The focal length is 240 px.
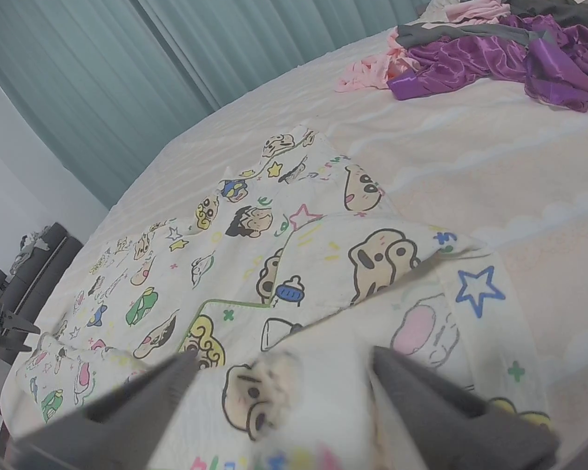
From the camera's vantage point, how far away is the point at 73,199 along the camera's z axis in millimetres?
1715

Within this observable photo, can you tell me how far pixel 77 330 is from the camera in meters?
0.263

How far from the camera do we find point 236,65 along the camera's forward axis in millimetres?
1250

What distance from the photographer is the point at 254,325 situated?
0.147 metres

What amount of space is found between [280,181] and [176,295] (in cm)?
16.2

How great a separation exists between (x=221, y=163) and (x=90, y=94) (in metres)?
1.867

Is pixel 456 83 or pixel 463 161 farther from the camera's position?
pixel 456 83

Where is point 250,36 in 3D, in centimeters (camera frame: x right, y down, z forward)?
(-23.4, -114.8, 113.2)

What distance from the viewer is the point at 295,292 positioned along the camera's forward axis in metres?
0.147

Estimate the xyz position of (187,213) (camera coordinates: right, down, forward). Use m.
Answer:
(-0.162, -0.032, 0.346)

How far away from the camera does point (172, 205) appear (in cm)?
41.5

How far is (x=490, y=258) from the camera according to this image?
104mm

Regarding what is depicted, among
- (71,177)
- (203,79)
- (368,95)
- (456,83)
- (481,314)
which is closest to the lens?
(481,314)

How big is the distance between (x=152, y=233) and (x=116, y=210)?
1.963 feet

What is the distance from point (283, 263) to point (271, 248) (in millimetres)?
34

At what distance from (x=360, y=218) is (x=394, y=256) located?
0.037m

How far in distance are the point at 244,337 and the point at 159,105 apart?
6.053ft

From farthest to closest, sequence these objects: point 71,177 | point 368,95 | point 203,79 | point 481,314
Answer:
point 71,177, point 203,79, point 368,95, point 481,314

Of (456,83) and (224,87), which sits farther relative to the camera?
(224,87)

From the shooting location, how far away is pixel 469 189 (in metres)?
0.148

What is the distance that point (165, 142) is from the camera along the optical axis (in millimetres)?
1625

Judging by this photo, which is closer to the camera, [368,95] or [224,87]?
[368,95]

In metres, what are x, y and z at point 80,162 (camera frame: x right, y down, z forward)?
(-1.961, -0.667, 1.686)
